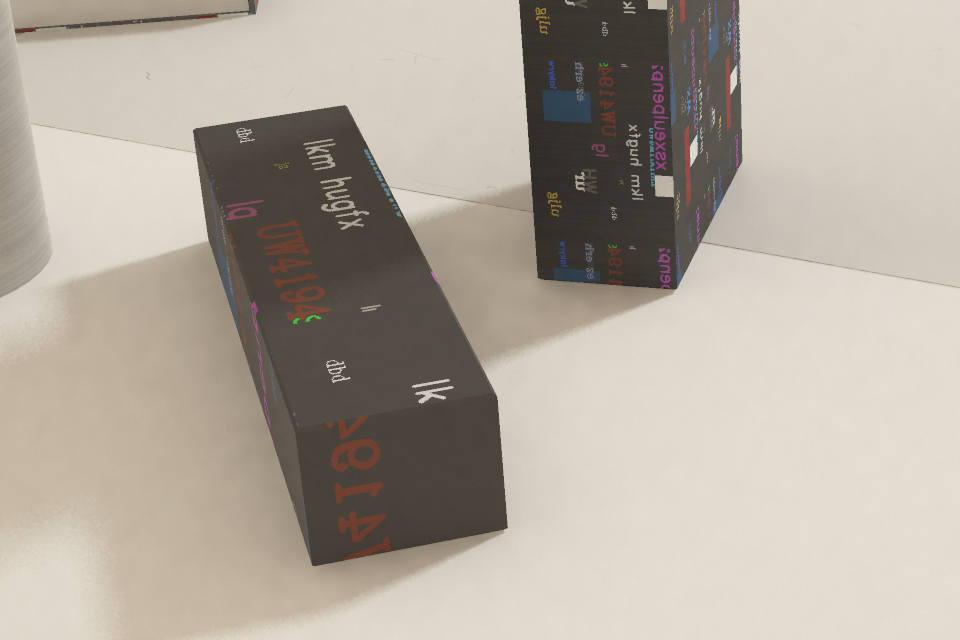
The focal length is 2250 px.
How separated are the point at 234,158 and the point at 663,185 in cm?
12.1

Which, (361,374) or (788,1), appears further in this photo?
(788,1)

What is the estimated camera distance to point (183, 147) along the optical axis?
73.4 cm

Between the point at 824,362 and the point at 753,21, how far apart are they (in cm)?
25.2

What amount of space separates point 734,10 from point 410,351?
19.4cm

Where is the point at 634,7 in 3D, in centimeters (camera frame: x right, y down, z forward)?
(4.0, -8.1, 58.2)

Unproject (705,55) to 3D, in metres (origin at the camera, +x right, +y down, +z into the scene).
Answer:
(0.063, -0.074, 0.628)

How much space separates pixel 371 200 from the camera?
59.8 cm

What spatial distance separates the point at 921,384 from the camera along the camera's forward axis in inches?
22.16

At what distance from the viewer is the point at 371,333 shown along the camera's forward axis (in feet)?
1.739

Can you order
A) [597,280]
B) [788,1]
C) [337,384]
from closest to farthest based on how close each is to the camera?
[337,384], [597,280], [788,1]

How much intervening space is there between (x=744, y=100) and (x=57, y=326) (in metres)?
0.243

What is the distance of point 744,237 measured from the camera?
644 mm

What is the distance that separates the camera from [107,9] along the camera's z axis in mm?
844

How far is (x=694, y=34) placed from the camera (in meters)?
0.612

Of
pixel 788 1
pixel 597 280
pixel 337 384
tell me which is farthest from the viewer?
pixel 788 1

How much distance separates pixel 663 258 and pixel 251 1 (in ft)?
0.934

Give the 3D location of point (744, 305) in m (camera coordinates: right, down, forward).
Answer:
(0.071, -0.004, 0.608)

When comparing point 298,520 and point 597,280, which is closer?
point 298,520

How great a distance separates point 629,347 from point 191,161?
196mm

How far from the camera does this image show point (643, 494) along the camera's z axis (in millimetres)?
527

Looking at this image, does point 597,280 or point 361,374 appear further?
point 597,280

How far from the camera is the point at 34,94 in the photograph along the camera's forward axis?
0.787 metres
